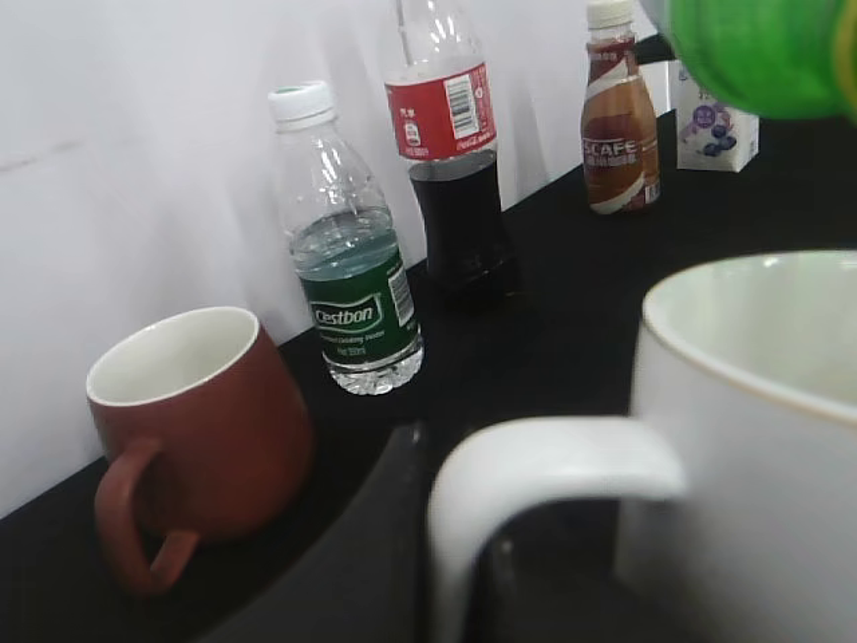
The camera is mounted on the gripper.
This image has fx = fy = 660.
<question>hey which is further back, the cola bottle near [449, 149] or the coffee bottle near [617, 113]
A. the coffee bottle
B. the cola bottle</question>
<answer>A</answer>
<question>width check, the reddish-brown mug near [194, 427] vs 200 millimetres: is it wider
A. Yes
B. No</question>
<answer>B</answer>
